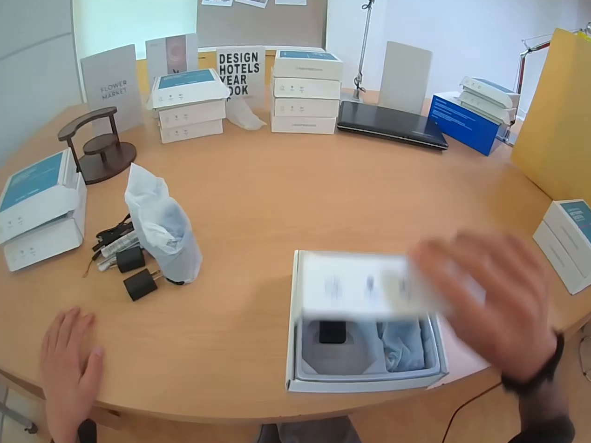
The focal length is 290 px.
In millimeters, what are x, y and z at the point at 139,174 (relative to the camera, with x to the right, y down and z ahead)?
(-212, -63, 343)

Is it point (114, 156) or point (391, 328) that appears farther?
point (114, 156)

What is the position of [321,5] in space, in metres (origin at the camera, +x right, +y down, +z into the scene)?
(0.236, -1.925, 2.004)

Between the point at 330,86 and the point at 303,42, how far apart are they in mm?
1972

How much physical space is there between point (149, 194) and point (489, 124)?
36.92 inches

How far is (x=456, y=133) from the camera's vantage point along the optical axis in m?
0.833

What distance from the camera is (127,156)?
0.631m

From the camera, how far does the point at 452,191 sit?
2.007ft

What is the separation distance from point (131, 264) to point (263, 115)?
662 mm

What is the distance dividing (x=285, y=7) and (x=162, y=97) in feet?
7.165

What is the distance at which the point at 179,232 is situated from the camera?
0.321 m

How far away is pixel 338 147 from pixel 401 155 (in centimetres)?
17.2

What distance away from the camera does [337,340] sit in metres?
0.312

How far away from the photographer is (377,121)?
3.466ft

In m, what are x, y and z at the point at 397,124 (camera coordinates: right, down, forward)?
(0.400, -0.378, 1.016)

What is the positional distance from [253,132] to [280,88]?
0.146 meters

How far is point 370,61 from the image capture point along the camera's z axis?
2605 mm

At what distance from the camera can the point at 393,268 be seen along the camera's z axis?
18.8cm

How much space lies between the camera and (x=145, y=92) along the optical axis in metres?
0.737
